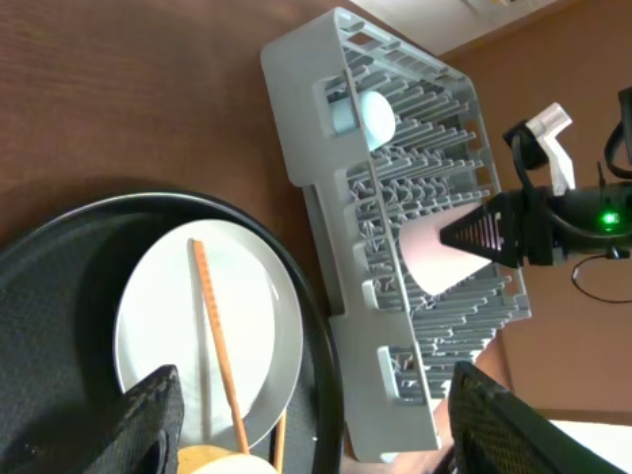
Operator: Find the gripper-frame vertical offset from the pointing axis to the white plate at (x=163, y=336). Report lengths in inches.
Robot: It's 5.7 in down.
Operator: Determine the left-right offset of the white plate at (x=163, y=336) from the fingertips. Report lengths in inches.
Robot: From here, 4.6 in left.
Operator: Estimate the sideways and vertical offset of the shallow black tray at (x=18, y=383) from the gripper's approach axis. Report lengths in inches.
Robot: Shift 6.9 in left and 4.8 in down.
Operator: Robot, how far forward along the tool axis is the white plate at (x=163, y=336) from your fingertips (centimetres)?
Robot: 19.2 cm.
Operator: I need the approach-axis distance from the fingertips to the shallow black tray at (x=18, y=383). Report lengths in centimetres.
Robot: Around 11.9 cm to go.
